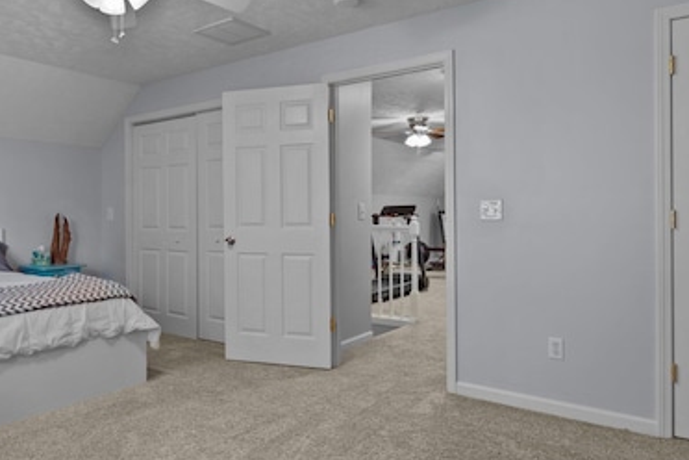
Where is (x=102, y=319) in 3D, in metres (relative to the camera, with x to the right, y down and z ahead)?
(-1.47, 0.54, 3.18)

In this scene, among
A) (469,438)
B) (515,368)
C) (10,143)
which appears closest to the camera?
(469,438)

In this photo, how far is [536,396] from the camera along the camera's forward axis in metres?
3.38

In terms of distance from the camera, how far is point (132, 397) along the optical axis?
3.19 metres

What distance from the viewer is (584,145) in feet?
10.6

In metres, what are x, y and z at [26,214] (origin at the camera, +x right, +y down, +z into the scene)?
(-3.03, -0.15, 4.88)

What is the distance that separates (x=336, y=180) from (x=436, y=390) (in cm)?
161

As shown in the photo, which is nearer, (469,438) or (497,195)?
(469,438)

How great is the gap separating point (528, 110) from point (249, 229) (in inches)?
80.4

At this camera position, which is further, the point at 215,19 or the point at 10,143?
the point at 10,143

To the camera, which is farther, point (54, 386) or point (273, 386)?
point (273, 386)

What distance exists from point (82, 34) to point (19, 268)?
239 centimetres

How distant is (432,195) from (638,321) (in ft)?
28.2

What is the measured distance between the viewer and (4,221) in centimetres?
470

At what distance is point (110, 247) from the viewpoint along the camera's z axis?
549 cm

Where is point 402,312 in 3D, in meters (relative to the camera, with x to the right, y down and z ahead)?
(0.61, 0.94, 6.58)

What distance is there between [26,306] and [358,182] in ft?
9.31

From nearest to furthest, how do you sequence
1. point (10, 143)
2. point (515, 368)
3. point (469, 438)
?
1. point (469, 438)
2. point (515, 368)
3. point (10, 143)

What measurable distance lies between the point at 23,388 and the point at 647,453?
121 inches

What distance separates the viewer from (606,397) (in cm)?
321

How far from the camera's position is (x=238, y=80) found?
4501 mm

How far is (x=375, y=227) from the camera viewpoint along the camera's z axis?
6378 millimetres

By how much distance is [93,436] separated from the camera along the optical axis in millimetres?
2598
